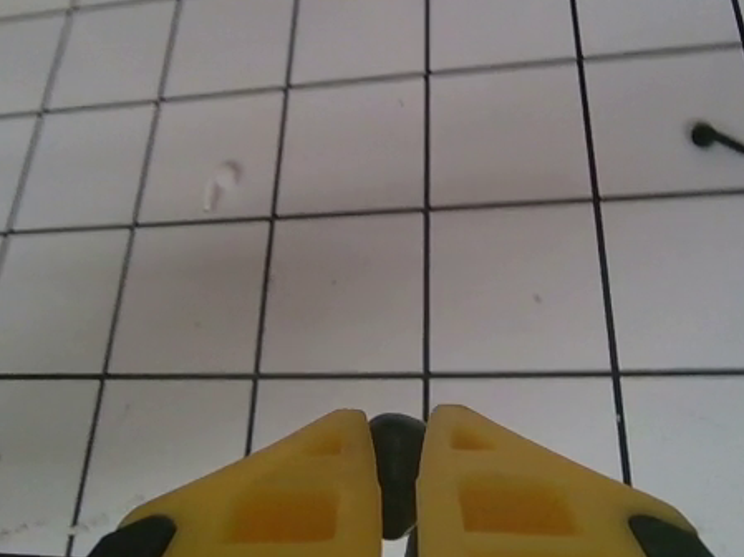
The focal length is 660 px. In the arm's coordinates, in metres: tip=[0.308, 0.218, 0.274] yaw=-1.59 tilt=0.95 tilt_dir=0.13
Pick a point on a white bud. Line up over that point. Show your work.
White bud: pixel (222, 184)
Where the gripper would land: (507, 511)
Offset right in the image ~ -0.170 m
Offset up in the image ~ 0.202 m
Image right, in the arm's axes = (cos(yaw), sin(yaw)) = (cos(-1.59), sin(-1.59)) = (-0.019, -1.000)
Image up, in the arm's axes = (-sin(yaw), cos(yaw)) = (1.000, -0.019)
Move = offset right * image right + offset up * image up = -0.170 * (-0.019, -1.000) + 0.202 * (1.000, -0.019) = (0.205, 0.166) m
Target = tip + move = (0.308, 0.218) + (0.205, 0.166) = (0.513, 0.384) m
Length of the move = sqrt(0.205**2 + 0.166**2) = 0.264 m
Already lined up (within 0.02 m)? 0.264 >= 0.02, so no
